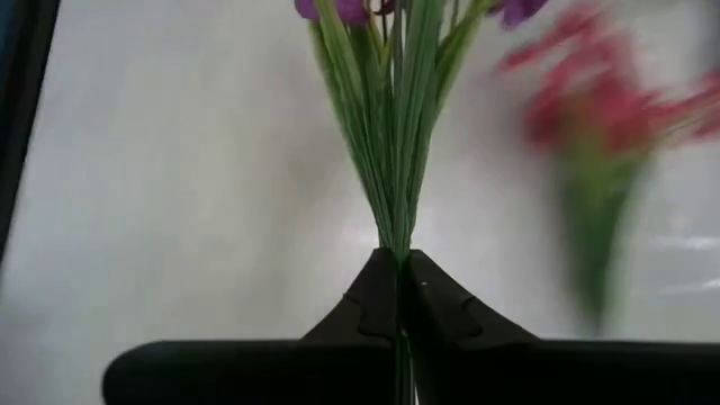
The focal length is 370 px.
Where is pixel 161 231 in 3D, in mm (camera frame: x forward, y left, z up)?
(202, 114, -15)

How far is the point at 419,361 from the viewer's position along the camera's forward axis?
0.263ft

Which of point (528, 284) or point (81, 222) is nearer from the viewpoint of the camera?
point (81, 222)

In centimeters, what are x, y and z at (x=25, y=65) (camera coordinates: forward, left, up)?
(20.5, 19.3, 7.9)

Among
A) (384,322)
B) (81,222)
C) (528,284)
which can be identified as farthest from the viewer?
(528,284)

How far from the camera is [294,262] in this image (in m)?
0.214

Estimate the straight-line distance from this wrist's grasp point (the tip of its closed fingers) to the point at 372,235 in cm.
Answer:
11.9

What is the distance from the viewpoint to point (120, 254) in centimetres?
19.5

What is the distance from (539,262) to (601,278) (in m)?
0.047

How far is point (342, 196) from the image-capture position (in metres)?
0.230

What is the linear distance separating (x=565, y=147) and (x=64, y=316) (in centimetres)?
32.3

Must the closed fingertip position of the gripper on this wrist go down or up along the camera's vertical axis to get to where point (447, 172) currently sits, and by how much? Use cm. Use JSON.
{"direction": "up", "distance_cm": 4.0}

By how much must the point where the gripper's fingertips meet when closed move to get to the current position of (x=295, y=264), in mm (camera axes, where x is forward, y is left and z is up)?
(105, 51, -17)

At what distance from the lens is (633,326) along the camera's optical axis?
0.255 m

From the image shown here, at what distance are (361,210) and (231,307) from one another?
0.095 metres

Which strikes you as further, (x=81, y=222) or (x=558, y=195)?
(x=558, y=195)

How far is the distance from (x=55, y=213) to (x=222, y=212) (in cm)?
8.5

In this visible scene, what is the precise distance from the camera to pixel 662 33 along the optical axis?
1.079ft

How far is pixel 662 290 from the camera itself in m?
0.267

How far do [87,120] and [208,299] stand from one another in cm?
12.5

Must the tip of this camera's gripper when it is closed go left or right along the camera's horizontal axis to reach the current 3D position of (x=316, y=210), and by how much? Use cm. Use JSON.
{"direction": "left", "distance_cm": 4.0}

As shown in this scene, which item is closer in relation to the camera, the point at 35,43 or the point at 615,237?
the point at 35,43

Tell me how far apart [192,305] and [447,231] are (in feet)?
0.521

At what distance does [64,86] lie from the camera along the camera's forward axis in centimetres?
20.8

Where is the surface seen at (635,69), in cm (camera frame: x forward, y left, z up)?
(31.2, -23.5, 11.8)

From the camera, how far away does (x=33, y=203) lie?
0.627ft

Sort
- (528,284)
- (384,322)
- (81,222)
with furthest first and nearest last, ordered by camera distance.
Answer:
(528,284)
(81,222)
(384,322)
